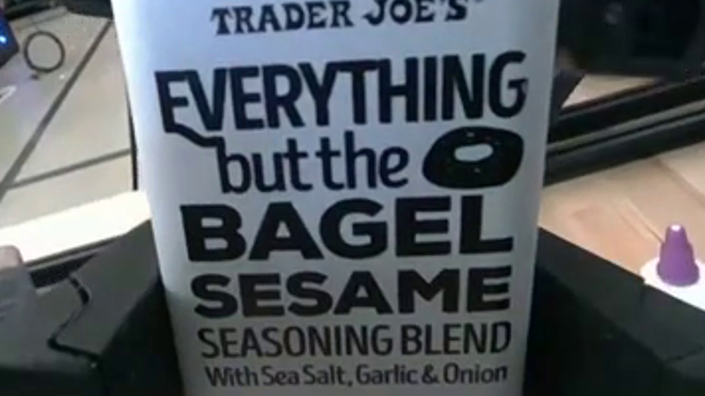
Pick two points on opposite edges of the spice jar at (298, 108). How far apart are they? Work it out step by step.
Physical size ≈ 4.2 cm
Opposite edges: (131, 108), (547, 108)
Size in pixels = 547 − 131 = 416 px
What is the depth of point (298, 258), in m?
0.071
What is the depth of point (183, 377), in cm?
7.9
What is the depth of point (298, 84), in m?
0.064
